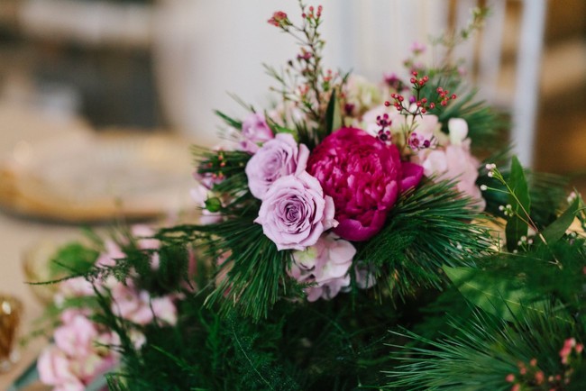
- camera-to-pink flower cluster at 432,146 distance: 75 centimetres
- 3D distance between the pink flower cluster at 432,146 and the green leaf at 494,292: 13 centimetres
- measured depth of the green leaf at 494,292: 67 centimetres
